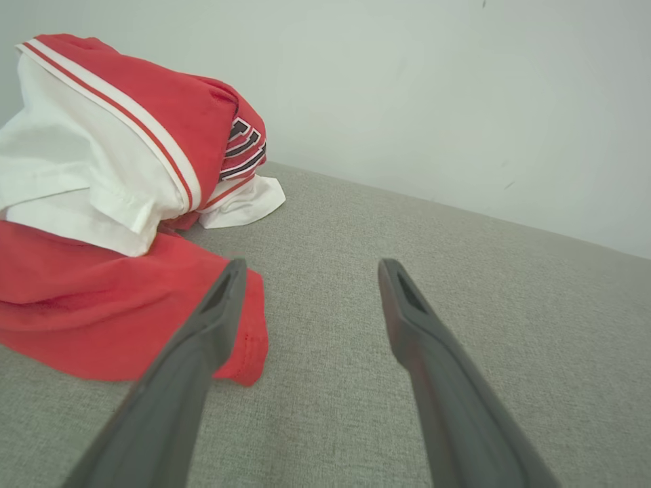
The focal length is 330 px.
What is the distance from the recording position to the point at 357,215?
354mm

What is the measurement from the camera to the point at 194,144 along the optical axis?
0.225 meters

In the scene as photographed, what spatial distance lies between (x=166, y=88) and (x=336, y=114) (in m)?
0.373

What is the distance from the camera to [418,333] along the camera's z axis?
0.078m

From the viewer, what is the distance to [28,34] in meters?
0.492

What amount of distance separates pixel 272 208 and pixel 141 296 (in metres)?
0.170

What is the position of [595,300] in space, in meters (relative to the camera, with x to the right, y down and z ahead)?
(0.269, 0.056, 0.335)

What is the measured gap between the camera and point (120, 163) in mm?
186

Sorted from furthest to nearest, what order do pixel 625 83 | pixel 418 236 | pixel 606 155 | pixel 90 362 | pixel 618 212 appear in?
pixel 618 212, pixel 606 155, pixel 625 83, pixel 418 236, pixel 90 362

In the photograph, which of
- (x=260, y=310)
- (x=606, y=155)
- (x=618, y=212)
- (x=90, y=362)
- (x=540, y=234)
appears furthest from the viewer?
(x=618, y=212)

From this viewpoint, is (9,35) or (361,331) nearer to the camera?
(361,331)

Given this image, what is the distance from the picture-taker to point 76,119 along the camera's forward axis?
173mm

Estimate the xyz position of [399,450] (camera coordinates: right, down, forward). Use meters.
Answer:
(0.041, 0.116, 0.188)

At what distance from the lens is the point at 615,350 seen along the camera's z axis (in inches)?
11.20

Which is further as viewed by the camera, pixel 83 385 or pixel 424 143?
pixel 424 143

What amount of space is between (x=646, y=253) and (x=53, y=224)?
0.958 m

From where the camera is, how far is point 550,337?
27.5cm

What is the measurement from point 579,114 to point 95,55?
25.66 inches

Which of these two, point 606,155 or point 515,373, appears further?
point 606,155

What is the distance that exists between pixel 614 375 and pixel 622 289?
157 mm

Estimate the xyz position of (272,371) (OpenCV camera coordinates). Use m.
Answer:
(-0.033, 0.079, 0.203)

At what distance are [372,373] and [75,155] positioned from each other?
0.724 ft

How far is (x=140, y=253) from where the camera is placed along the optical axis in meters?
0.186
